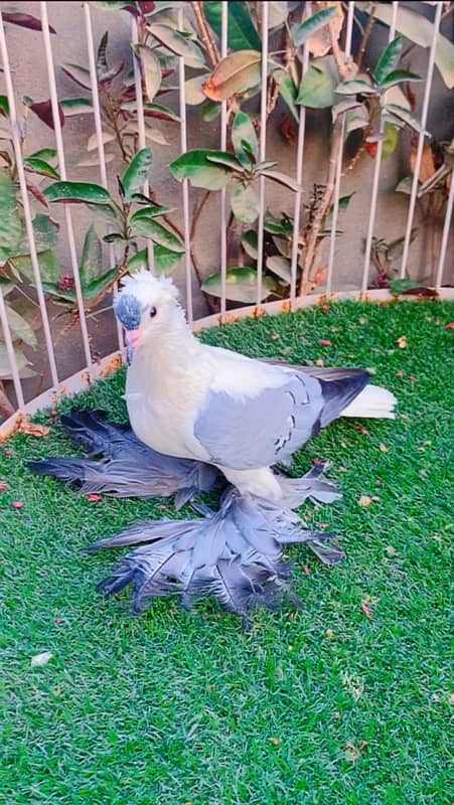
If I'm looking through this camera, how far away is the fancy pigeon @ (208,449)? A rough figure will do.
about 0.86 m
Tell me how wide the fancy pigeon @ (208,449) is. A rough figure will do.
about 0.29 m
